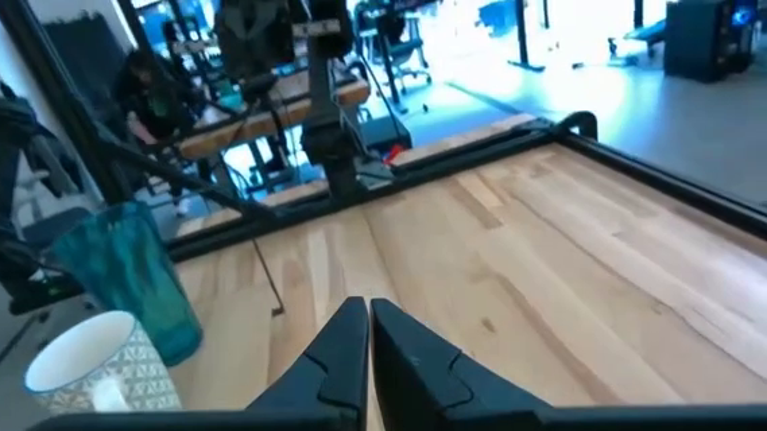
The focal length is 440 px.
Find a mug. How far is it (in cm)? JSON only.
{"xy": [97, 372], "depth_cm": 29.4}
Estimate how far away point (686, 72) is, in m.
2.99
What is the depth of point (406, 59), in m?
4.43
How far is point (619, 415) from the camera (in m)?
0.04
